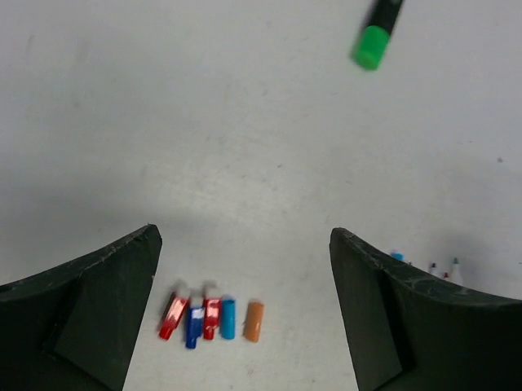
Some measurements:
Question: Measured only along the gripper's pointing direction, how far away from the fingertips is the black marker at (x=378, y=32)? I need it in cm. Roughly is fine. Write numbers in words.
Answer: Twenty-two centimetres.

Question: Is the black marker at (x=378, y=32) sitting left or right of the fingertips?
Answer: Right.

